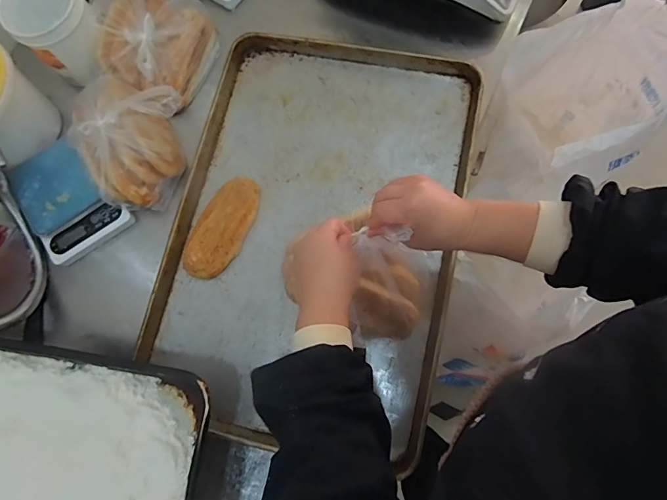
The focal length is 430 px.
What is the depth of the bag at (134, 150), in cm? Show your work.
Endpoints: (117, 79), (117, 204)
Actual span ≈ 18.8 cm
Apparent span = 204 − 79 = 125 px
Distance from the camera = focal length × actual span / apparent span = 430 × 18.8 / 125 = 64.7 cm
